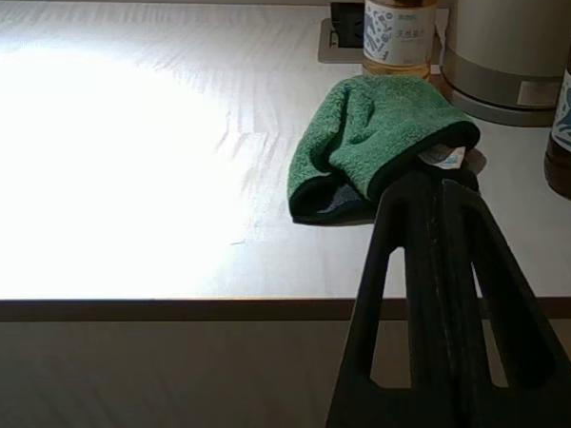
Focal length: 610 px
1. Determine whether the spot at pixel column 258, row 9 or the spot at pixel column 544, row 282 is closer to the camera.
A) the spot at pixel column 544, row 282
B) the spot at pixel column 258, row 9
A)
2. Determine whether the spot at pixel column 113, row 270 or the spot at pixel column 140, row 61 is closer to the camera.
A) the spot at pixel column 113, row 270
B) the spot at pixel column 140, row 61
A)
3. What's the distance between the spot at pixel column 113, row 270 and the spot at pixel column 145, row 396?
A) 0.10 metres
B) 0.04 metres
A)
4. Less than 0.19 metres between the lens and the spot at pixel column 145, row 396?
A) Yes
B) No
B)
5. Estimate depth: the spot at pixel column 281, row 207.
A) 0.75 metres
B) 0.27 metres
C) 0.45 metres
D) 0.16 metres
C)
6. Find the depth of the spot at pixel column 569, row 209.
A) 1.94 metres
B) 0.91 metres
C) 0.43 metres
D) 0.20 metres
C)
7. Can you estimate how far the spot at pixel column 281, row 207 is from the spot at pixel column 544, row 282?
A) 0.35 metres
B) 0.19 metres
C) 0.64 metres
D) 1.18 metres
B)
